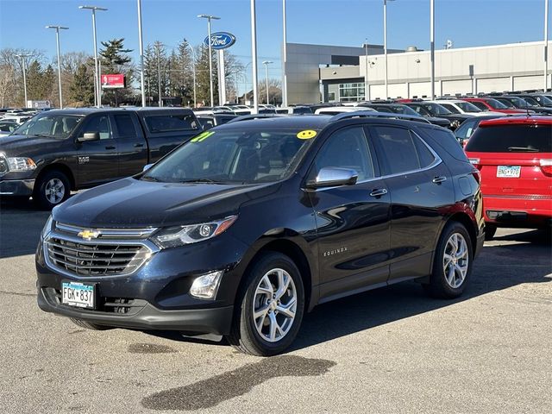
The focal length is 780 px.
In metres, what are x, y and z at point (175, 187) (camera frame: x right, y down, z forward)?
(-0.78, -0.15, 6.04)

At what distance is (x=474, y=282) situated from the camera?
27.1 feet

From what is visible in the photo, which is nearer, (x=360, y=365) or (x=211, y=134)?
(x=360, y=365)

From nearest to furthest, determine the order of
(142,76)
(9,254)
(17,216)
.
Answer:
(9,254)
(17,216)
(142,76)

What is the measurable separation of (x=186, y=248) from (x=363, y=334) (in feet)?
5.96

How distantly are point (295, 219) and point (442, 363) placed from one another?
1.45 metres

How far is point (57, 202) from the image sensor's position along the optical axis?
14.7 m

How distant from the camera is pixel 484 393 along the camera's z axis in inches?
191

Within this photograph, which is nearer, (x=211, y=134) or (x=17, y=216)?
(x=211, y=134)

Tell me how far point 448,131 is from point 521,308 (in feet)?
6.57

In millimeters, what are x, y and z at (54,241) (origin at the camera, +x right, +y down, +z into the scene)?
(-1610, 248, 5672)

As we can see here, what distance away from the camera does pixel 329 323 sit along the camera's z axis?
21.5 ft

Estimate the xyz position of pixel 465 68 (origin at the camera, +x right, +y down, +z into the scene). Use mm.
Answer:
(17920, -13103, 73750)

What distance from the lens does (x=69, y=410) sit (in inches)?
181

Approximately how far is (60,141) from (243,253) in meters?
10.3

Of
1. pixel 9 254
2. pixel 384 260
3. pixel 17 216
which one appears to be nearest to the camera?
pixel 384 260

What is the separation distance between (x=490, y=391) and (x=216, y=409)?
173 centimetres

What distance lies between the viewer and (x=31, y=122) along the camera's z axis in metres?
15.7

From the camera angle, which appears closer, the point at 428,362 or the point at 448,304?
the point at 428,362

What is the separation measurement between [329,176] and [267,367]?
152 cm

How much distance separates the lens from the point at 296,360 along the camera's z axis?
18.1ft

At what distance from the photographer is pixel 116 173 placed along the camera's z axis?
15477mm

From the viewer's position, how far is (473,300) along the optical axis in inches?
292
